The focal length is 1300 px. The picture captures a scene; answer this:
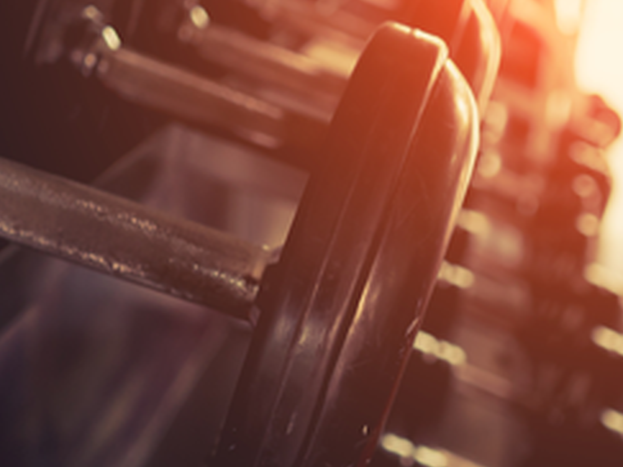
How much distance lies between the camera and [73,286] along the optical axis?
167cm

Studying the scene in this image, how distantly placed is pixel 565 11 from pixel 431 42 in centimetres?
326

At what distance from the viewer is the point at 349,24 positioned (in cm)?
181

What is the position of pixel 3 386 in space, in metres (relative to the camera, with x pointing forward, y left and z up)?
(1.61, 0.36, -0.18)

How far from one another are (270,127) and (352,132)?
381 millimetres

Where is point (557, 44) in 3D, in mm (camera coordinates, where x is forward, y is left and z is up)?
(2633, -500, 383)

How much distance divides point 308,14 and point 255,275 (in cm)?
95

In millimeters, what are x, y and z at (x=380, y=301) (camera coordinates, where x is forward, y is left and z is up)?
(574, -31, -30)

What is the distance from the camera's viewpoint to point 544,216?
5.96 ft

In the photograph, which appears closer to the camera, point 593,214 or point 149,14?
point 149,14

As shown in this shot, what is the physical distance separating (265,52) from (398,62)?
1.73 feet

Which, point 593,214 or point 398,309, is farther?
point 593,214

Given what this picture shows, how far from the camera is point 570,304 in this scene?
5.88ft

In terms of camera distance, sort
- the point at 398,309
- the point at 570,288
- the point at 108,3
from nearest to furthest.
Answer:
the point at 398,309 < the point at 108,3 < the point at 570,288

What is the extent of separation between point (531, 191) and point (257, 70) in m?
0.88

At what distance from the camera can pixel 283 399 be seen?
0.57 m

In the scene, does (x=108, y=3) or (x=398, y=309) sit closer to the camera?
(x=398, y=309)

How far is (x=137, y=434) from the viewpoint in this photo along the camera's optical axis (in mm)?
2084

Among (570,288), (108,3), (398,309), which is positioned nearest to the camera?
(398,309)

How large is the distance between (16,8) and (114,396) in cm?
120

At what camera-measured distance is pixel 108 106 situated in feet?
3.64

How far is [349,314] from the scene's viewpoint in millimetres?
570

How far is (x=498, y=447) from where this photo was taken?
255cm
